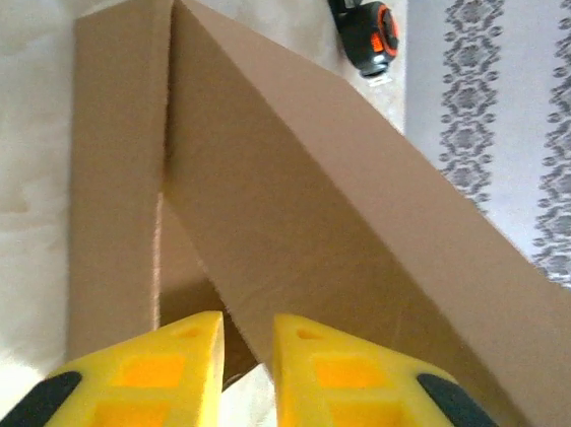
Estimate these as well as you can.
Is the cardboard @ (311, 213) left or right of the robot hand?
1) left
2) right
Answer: 2
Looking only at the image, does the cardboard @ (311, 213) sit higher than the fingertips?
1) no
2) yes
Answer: 2
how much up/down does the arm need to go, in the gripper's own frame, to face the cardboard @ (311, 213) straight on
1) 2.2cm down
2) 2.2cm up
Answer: 2
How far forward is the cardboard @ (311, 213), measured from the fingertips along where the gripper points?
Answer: 1.8cm.
